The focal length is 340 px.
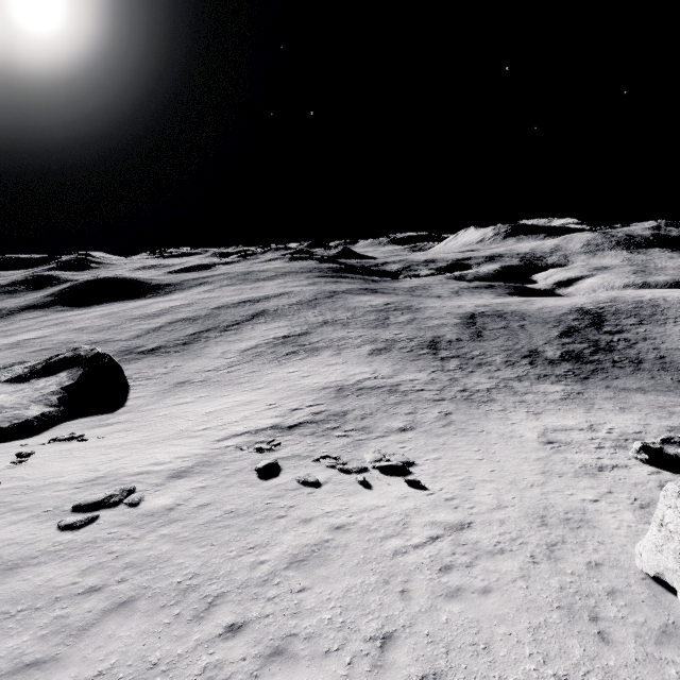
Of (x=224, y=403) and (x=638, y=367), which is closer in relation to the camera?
(x=224, y=403)

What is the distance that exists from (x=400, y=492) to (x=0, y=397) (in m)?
38.0

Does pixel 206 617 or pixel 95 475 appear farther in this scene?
pixel 95 475

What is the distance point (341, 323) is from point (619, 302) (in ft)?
167

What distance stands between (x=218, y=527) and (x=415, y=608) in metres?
6.67

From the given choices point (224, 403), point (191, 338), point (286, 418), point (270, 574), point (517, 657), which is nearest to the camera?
point (517, 657)

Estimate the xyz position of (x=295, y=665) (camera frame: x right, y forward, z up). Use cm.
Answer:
(-86, 663, -635)

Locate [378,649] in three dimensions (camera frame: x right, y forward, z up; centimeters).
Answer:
(79, 690, -629)

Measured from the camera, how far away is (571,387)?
32188 millimetres

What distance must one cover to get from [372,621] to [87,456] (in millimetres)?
18147

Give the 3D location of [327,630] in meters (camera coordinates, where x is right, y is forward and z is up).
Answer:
(-0.26, 7.35, -6.28)

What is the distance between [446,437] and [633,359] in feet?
108

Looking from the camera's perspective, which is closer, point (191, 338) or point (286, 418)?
point (286, 418)

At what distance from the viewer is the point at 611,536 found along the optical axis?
10.4m

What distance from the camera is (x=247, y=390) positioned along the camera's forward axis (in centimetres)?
3269

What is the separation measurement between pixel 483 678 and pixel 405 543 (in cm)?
389

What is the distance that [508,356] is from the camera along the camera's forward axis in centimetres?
4050

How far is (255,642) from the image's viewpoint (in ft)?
23.4

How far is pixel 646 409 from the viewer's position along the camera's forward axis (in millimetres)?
26953

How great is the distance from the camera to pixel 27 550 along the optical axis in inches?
402

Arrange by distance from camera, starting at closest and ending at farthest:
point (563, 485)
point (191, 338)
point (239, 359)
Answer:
1. point (563, 485)
2. point (239, 359)
3. point (191, 338)

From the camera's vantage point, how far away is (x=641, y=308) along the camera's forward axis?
5653cm

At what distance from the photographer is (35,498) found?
1342 centimetres
